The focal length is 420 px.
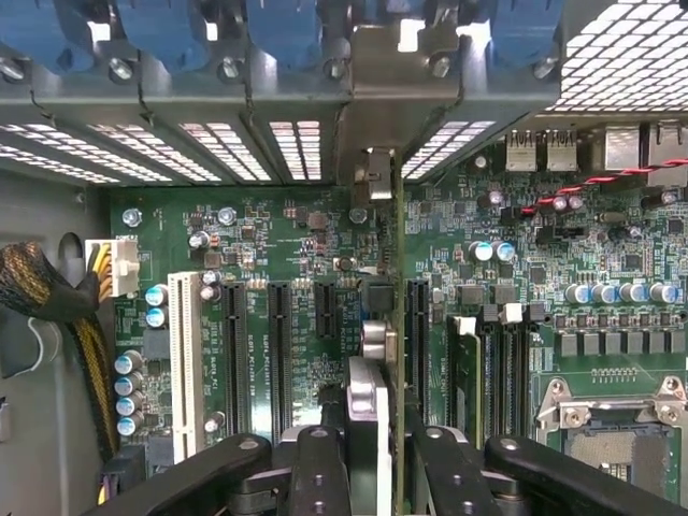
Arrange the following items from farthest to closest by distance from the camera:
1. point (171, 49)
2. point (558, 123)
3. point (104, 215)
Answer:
1. point (104, 215)
2. point (558, 123)
3. point (171, 49)

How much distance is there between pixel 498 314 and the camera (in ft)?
0.610

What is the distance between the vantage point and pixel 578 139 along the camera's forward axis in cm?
18.0

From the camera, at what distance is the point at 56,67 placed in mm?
76

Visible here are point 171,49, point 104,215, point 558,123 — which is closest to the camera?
point 171,49

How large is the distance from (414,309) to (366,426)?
8.2 cm

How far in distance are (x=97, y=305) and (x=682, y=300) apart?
0.253m

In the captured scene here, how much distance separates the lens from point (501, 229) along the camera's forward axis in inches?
7.67

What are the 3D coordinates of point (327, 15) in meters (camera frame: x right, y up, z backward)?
(-0.003, 0.046, -0.077)

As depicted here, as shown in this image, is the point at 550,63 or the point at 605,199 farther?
the point at 605,199

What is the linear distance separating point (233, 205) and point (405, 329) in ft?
0.312

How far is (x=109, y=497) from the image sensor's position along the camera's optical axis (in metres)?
0.163

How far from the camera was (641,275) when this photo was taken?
198 millimetres

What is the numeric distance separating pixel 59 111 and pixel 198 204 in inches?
4.10

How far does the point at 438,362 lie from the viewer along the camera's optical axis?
196 millimetres

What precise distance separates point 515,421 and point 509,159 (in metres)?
0.119

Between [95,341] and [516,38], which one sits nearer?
[516,38]

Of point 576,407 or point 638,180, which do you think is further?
point 576,407

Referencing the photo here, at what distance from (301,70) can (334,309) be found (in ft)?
0.402

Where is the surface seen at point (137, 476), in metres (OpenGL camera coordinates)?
(-0.090, -0.093, -0.182)

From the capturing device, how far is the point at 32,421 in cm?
14.7

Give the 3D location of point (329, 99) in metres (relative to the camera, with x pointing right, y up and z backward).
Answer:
(-0.003, 0.033, -0.085)

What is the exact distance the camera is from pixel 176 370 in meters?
0.179
